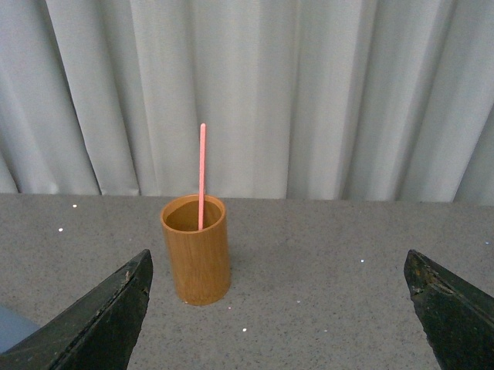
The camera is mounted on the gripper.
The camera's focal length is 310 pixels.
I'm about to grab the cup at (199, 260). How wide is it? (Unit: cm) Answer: 7.3 cm
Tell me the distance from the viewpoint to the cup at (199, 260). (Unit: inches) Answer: 14.7 in
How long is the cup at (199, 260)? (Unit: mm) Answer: 150 mm
